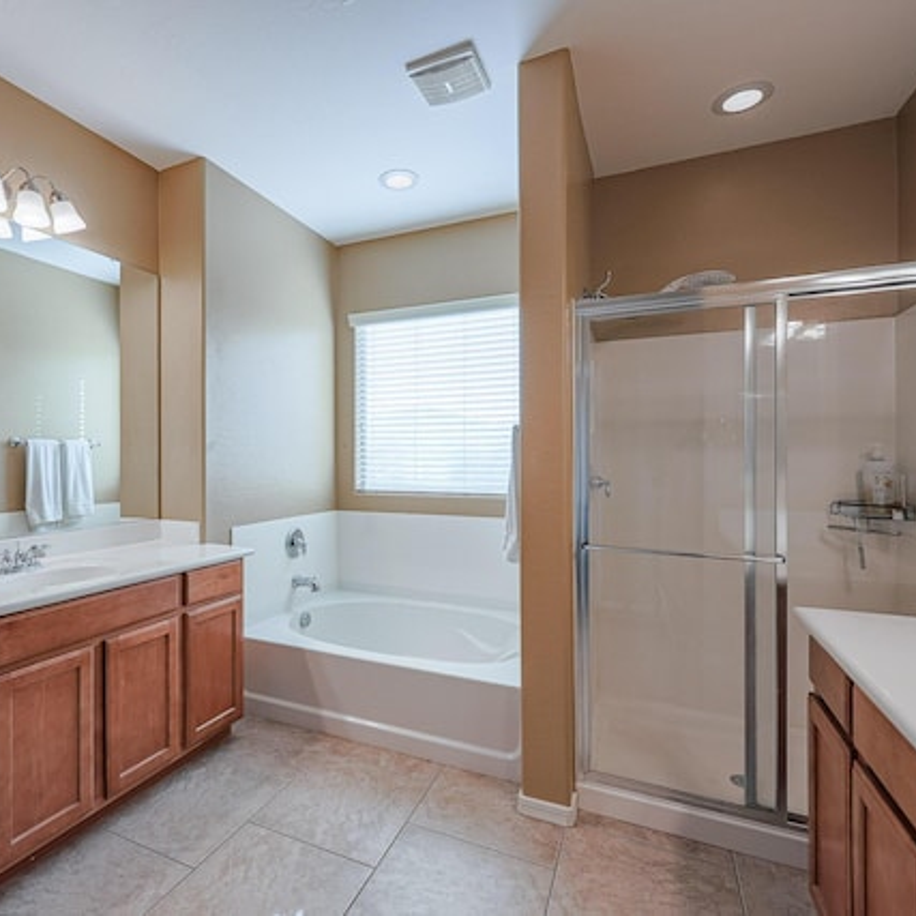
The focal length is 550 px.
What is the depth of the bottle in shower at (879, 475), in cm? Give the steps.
Opposite edges: (876, 444), (877, 506)
Physical size ~ 23.1 cm
Size in the image = sqrt((877 - 876)**2 + (506 - 444)**2) = 62 px
Depth = focal length * physical size / size in the image = 550 * 23.1 / 62 = 204.9 cm
